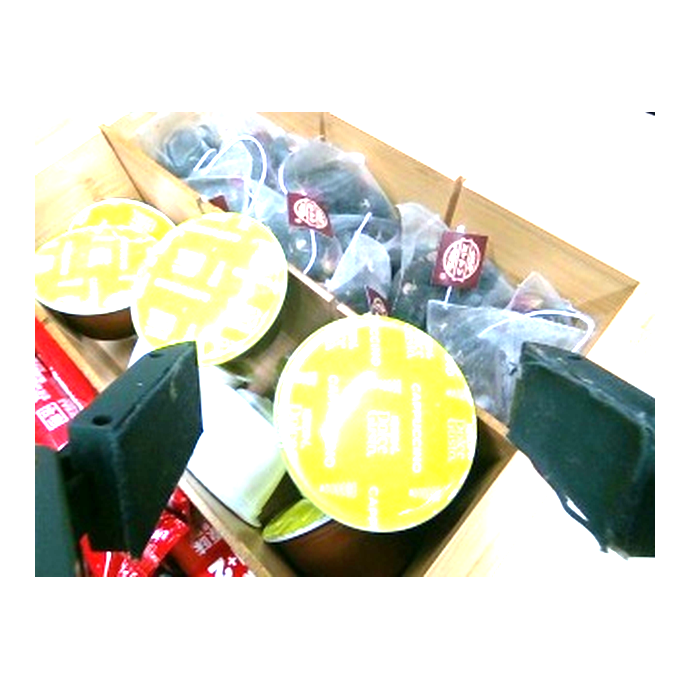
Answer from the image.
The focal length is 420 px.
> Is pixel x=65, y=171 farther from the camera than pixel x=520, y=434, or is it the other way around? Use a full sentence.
For pixel x=65, y=171 versus pixel x=520, y=434, the deeper object is pixel x=65, y=171.
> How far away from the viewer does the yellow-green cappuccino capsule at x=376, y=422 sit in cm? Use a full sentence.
The z-distance from the camera to the yellow-green cappuccino capsule at x=376, y=422 is 10cm.
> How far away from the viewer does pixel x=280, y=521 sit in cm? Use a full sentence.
The distance from the camera to pixel x=280, y=521 is 14cm.
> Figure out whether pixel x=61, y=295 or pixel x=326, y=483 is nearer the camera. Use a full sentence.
Between pixel x=326, y=483 and pixel x=61, y=295, the one closer to the camera is pixel x=326, y=483.
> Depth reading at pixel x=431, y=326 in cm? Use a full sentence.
From where the picture was taken, pixel x=431, y=326 is about 16cm away.
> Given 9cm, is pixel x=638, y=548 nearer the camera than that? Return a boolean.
True
